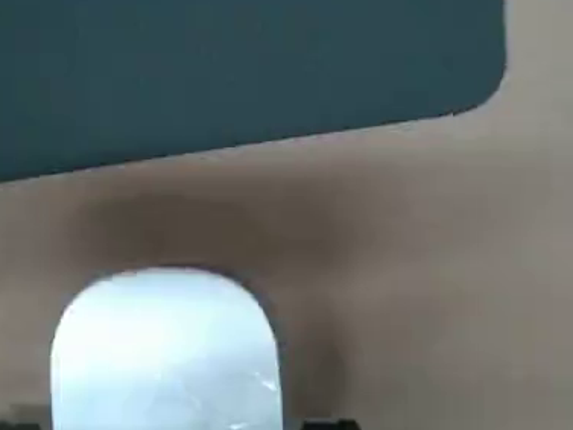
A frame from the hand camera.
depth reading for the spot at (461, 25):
14 cm
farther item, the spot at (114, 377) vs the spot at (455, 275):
the spot at (455, 275)
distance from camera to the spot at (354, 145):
15 cm
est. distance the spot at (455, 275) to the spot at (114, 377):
9 cm
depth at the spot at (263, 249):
15 cm
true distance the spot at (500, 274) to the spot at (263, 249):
6 cm
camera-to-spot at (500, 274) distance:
16 cm
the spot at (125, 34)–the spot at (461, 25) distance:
8 cm
